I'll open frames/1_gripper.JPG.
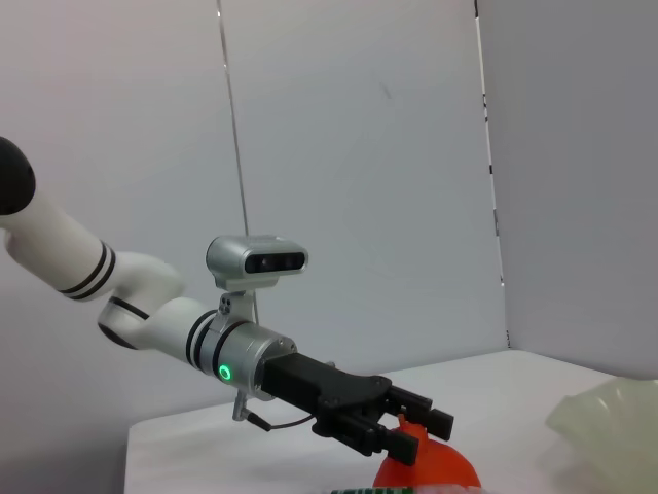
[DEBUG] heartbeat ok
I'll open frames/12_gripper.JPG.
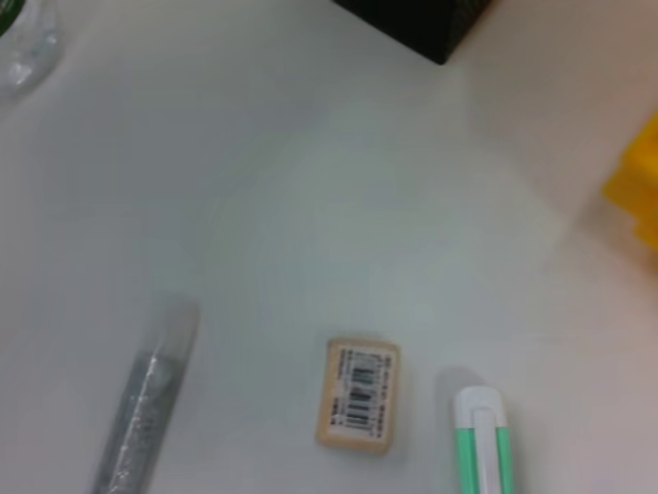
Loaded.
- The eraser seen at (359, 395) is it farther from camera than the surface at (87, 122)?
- no
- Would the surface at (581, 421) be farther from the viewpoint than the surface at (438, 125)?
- no
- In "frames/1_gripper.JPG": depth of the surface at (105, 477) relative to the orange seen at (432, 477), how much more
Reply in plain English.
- From the viewpoint, the surface at (105, 477) is farther than the orange seen at (432, 477) by approximately 40.2 centimeters.
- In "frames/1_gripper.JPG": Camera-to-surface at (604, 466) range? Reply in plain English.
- By my estimate, the surface at (604, 466) is 46.6 centimeters from the camera.
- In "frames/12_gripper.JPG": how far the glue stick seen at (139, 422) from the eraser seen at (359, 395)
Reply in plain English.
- Taking depth into account, the glue stick seen at (139, 422) and the eraser seen at (359, 395) are 7.1 centimeters apart.
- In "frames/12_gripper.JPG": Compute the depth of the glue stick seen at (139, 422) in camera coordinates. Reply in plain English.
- Looking through the camera, the glue stick seen at (139, 422) is about 19.9 centimeters away.
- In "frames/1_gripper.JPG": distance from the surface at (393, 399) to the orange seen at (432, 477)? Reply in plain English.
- Taking depth into account, the surface at (393, 399) and the orange seen at (432, 477) are 7.9 centimeters apart.
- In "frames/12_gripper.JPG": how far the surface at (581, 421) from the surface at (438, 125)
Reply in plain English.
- distance from the surface at (581, 421) to the surface at (438, 125) is roughly 11.0 centimeters
